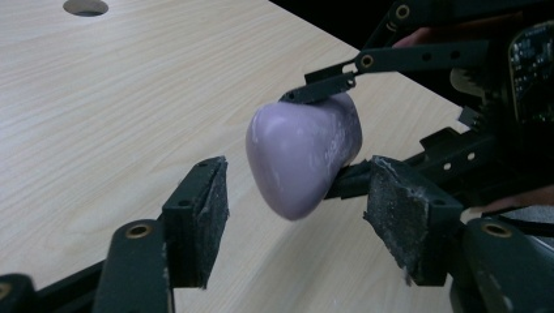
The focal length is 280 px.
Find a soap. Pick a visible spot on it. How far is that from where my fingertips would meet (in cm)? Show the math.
Where the fingertips would meet: at (301, 175), depth ≈ 11.4 cm
Soap: at (302, 136), depth ≈ 11.6 cm
Forward = object depth − fingertip depth = 11.6 − 11.4 = 0.2 cm
Right of the fingertips ≈ 0.1 cm
Down from the fingertips ≈ -1.6 cm
Distance = √(forward² + right² + down²) = √(0.2² + 0.1² + (-1.6)²) = 1.6 cm
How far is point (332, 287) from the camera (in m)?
0.210
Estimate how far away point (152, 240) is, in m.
0.064
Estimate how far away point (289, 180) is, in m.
0.113
